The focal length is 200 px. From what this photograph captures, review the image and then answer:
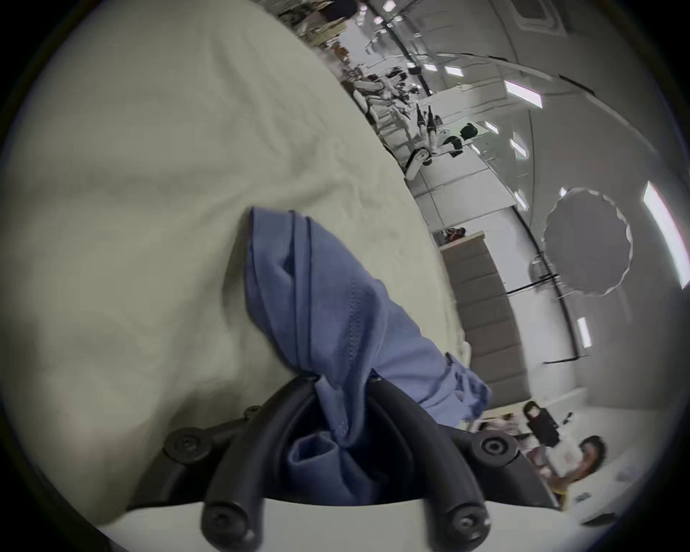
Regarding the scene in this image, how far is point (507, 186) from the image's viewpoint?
2291mm

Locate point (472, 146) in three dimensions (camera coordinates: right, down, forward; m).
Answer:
(2.603, -2.678, 3.105)

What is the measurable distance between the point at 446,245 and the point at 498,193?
207.3 centimetres

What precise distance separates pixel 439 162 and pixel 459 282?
11.653ft

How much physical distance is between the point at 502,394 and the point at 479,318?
467 millimetres

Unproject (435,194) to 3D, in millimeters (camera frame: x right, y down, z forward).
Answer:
(1619, -1490, 3255)

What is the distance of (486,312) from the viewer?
101.1 centimetres

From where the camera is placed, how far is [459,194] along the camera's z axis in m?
2.888

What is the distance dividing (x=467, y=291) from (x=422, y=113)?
7.432ft

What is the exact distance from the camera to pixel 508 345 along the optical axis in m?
0.843

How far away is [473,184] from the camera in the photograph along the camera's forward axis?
276.3 cm

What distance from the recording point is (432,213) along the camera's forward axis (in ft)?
10.202

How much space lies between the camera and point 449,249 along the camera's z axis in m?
1.391

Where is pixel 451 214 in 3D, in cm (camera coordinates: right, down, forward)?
(166.9, -99.2, 283.8)

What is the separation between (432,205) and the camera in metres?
3.184

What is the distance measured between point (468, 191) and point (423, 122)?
1460 millimetres

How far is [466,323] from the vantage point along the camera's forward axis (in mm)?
1069
